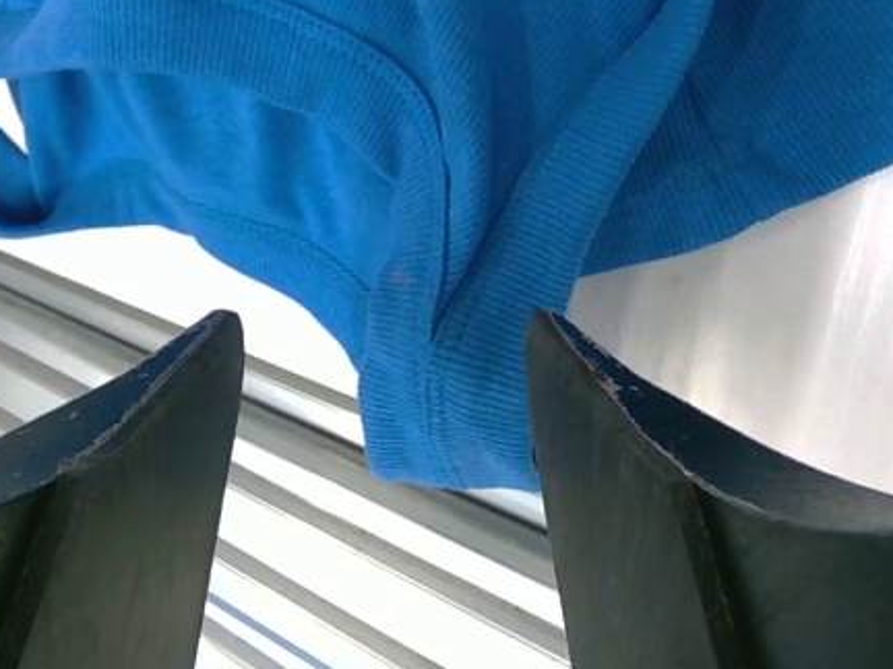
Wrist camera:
Q: Robot, how far are your fingertips from the blue fabric seen at <447, 13>? Measure in millimetres. Number only.
A: 62
